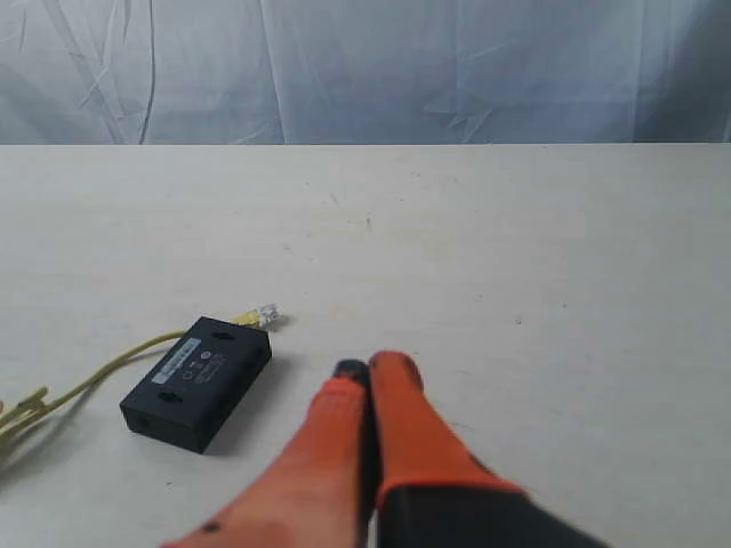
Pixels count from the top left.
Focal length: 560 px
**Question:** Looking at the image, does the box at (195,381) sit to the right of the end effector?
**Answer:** No

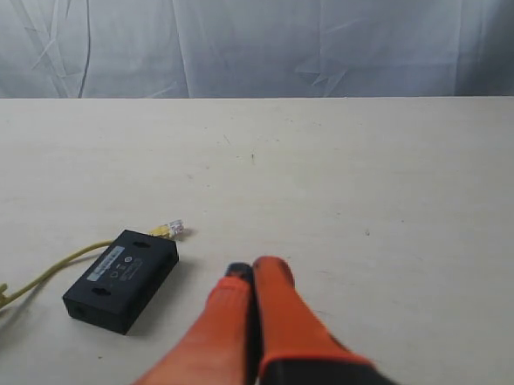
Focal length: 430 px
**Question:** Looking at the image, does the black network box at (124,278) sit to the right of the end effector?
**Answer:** No

